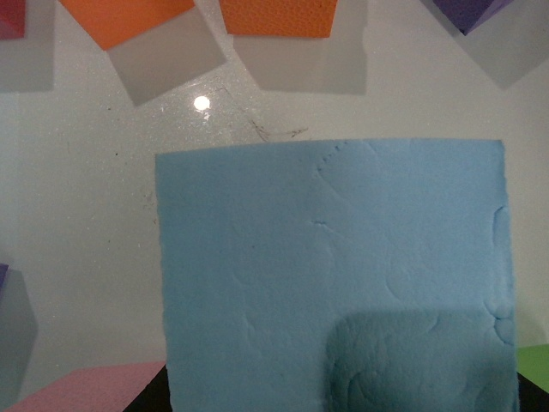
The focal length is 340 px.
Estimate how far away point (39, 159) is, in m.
0.198
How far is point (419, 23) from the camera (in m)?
0.202
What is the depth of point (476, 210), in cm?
5.8
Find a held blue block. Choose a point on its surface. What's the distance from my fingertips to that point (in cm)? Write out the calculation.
Where the fingertips would meet: at (304, 283), depth: about 10.2 cm
Held blue block: at (334, 275), depth: about 5.7 cm
Ahead = object depth - fingertip depth = 5.7 - 10.2 = -4.5 cm
Right of the fingertips: about 0.1 cm
Down from the fingertips: about -1.1 cm
Total distance = sqrt(ahead^2 + right^2 + down^2) = sqrt((-4.5)^2 + 0.1^2 + (-1.1)^2) = 4.6 cm
